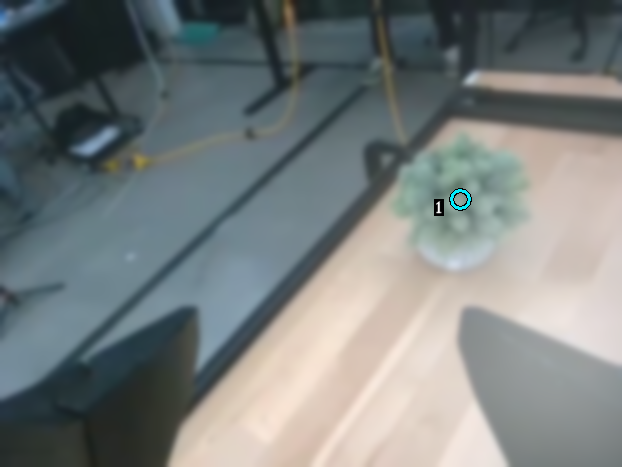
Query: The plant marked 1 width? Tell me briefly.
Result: That'd be about 137 millimeters.
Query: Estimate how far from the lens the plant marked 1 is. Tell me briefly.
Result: 449 millimeters from the camera.
